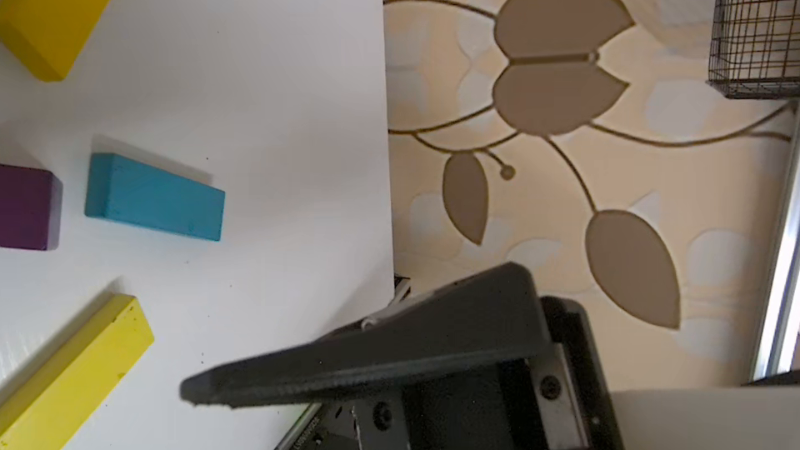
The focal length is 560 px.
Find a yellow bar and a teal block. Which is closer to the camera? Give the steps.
Yellow bar: at (27, 430), depth ≈ 23.3 cm
Teal block: at (137, 194), depth ≈ 27.7 cm
Depths: 23.3 < 27.7
Closer: yellow bar
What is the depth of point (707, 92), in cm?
54.6
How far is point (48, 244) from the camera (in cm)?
22.3
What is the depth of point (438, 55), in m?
0.642
